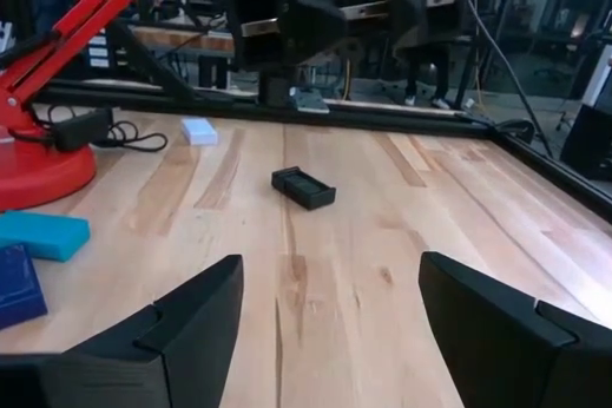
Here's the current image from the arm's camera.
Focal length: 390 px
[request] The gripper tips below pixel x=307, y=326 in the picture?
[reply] no
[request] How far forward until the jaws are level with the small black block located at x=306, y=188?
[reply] ~26.9 centimeters
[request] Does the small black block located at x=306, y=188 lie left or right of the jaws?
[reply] left
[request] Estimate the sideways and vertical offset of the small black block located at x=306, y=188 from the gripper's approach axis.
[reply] 1.1 centimeters to the left, 5.8 centimeters down
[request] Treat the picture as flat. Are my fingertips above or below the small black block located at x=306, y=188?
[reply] below
